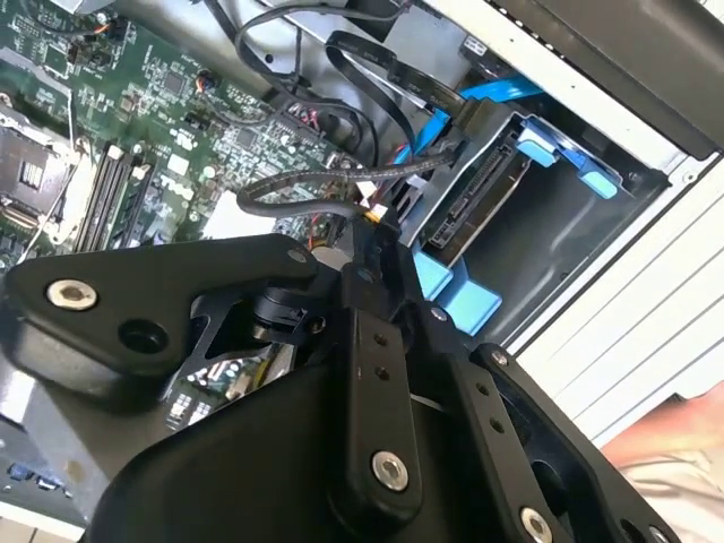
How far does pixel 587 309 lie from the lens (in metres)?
0.391

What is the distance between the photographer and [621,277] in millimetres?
373

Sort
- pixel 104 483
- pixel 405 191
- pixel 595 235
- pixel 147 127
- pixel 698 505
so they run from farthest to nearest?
pixel 698 505 → pixel 147 127 → pixel 405 191 → pixel 595 235 → pixel 104 483

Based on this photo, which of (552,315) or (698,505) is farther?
(698,505)

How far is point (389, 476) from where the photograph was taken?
2.56 inches

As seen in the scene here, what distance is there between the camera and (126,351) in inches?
2.58

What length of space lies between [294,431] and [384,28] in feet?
0.676

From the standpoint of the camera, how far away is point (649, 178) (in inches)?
7.23

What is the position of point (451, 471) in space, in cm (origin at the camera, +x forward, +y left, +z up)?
(8.0, -1.6, -3.6)

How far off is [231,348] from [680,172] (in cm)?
17.9

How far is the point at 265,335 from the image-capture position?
0.106 metres

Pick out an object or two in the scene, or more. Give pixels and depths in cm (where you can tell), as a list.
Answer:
- black plug (467,123): 15.0 cm
- thin black disk wire (299,208)

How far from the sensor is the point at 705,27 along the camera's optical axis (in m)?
0.155

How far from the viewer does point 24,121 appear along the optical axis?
0.318 m

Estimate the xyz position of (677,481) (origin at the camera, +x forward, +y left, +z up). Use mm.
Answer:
(626, -447, -299)

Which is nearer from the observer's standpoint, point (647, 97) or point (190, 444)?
point (190, 444)

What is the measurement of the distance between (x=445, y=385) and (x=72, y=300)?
2.85 inches

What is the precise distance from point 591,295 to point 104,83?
0.416 m
